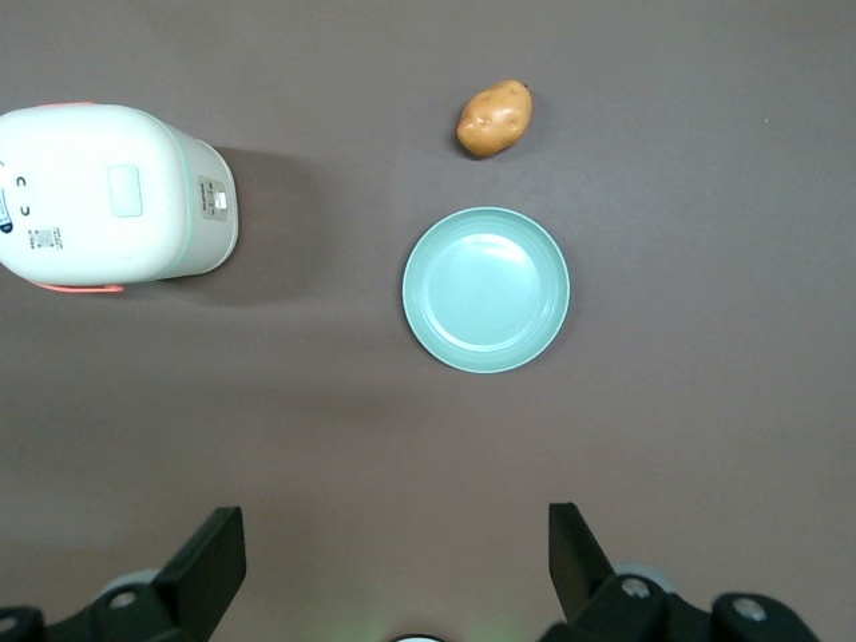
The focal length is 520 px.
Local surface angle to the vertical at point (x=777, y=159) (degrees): 90
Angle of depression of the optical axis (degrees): 82
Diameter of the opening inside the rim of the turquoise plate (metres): 0.18
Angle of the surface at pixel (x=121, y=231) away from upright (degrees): 79
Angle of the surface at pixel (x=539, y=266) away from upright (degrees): 74
